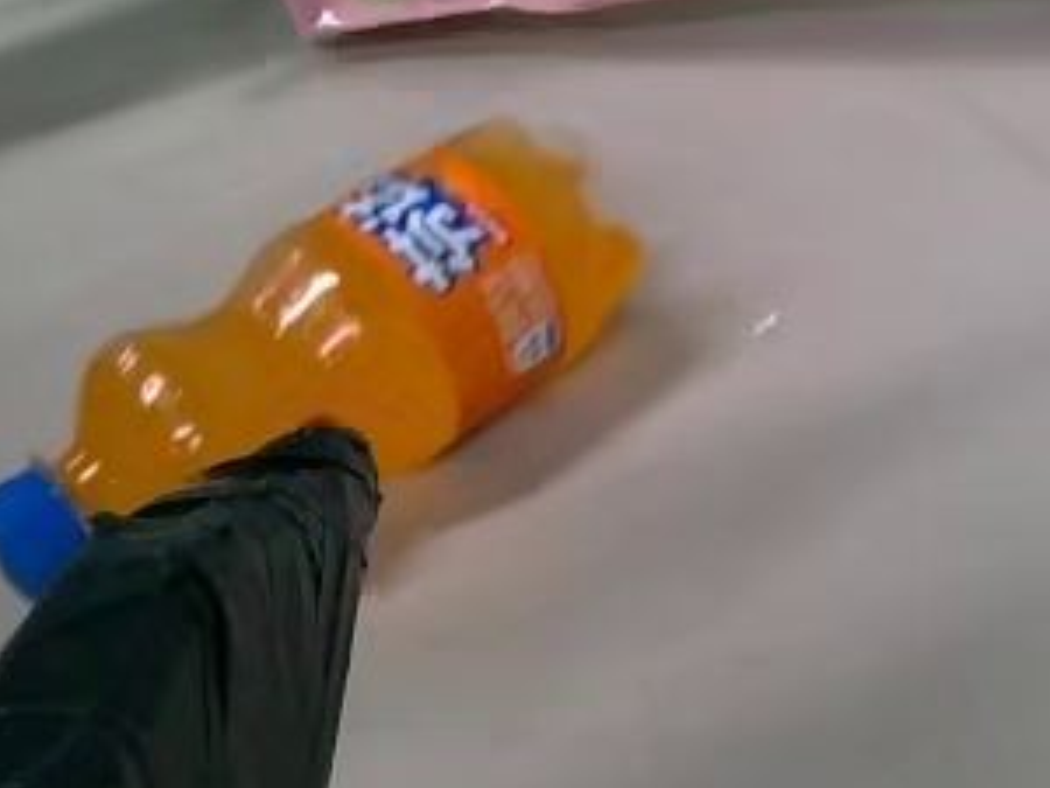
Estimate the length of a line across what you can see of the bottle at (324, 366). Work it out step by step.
Actual span ≈ 14.4 cm
Edges: (5, 570), (590, 198)
Span in the image = √((590 - 5)² + (570 - 198)²) = 693 px
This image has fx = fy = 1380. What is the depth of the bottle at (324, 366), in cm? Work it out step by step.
Depth = focal length × actual span / span in the image = 1380 × 14.4 / 693 = 28.7 cm
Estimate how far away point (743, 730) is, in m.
0.261
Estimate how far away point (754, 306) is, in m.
0.355
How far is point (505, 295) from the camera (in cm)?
29.9
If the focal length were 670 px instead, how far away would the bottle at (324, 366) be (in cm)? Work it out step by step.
Depth = focal length × actual span / span in the image = 670 × 14.4 / 693 = 13.9 cm
